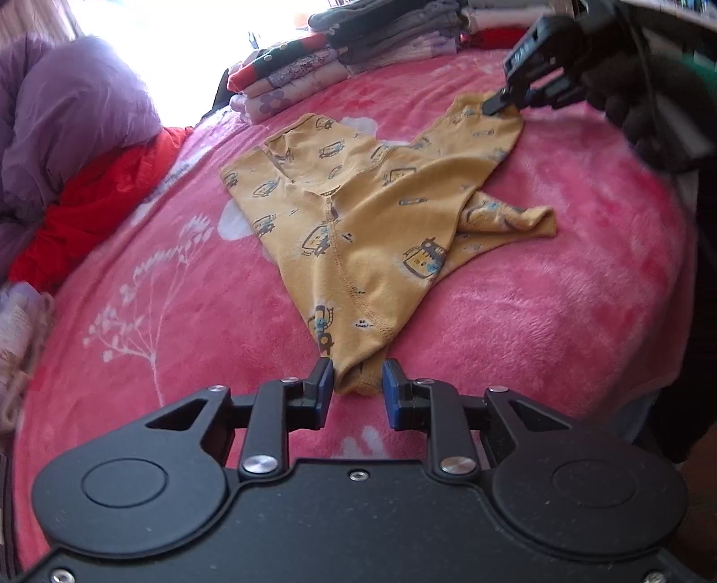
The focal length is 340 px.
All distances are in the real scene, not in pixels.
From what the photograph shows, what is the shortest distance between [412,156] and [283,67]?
40.5 cm

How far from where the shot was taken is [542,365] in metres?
0.136

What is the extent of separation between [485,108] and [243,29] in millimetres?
3502

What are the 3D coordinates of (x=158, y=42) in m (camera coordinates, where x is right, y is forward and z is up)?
(-1.901, 2.050, 2.325)

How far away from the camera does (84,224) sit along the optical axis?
451 millimetres

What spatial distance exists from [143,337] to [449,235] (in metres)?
0.263

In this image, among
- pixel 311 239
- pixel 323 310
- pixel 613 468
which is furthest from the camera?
pixel 311 239

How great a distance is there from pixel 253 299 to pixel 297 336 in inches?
2.12

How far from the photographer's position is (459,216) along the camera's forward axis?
20.4 cm

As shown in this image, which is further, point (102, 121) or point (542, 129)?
point (102, 121)

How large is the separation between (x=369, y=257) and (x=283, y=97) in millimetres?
466

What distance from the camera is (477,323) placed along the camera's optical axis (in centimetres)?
16.2

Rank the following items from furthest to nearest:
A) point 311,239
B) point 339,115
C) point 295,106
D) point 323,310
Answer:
point 295,106 > point 339,115 > point 311,239 > point 323,310

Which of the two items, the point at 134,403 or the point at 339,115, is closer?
the point at 134,403

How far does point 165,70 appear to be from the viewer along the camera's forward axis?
7.440ft

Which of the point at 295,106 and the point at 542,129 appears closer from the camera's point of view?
the point at 542,129

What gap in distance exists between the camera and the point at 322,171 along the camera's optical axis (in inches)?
12.26

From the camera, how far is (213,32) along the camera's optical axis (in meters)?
2.304

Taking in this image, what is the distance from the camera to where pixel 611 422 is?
116mm

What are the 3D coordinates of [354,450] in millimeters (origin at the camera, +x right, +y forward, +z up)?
(-3, 138, -72)

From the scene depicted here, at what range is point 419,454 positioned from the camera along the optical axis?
0.132m

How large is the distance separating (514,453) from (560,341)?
10.2 centimetres

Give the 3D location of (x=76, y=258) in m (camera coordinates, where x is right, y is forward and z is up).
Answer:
(-0.529, 0.454, 0.059)
